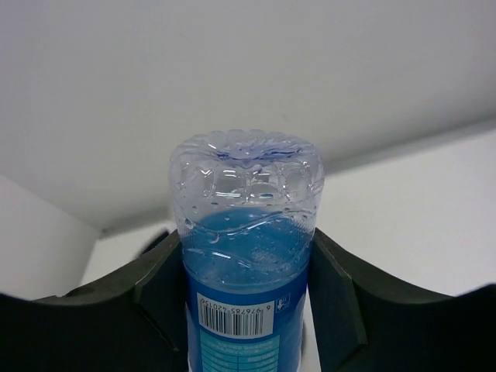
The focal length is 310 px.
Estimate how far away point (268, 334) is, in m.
0.110
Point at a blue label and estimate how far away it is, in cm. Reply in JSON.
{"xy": [238, 332], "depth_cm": 10.8}
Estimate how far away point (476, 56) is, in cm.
49.2
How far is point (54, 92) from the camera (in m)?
0.601
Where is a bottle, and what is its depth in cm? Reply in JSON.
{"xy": [259, 209], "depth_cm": 11.2}
